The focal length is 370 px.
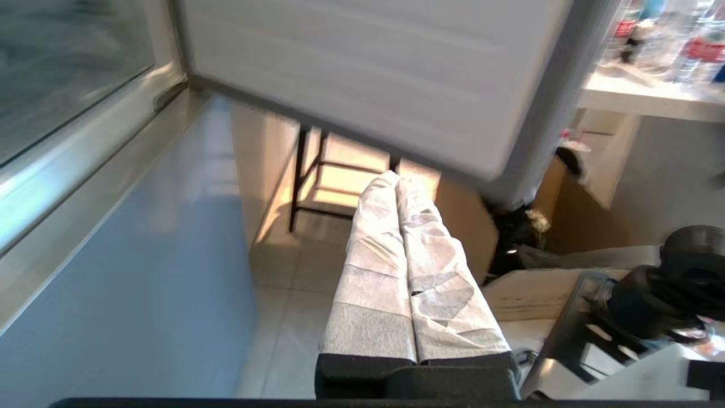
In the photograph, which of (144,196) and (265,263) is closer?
(144,196)

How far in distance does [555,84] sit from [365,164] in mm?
1645

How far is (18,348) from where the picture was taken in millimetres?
321

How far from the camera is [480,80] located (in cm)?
43.4

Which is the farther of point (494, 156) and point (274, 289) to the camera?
point (274, 289)

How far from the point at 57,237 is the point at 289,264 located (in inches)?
44.54

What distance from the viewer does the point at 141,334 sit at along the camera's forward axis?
50.3 cm

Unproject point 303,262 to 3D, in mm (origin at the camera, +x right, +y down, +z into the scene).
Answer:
(-231, 206, 1491)

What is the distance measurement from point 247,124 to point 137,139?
27.69 inches

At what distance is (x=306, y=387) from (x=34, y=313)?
2.881 ft

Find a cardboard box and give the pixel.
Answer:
(470, 220)

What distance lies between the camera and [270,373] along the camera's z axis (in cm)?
112.1

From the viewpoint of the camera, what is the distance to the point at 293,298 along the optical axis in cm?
134.5

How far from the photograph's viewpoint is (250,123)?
1.21 meters

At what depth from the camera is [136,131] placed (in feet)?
1.57

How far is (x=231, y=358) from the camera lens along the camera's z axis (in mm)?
879

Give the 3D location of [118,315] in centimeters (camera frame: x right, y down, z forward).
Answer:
(-29.5, 12.8, 45.1)
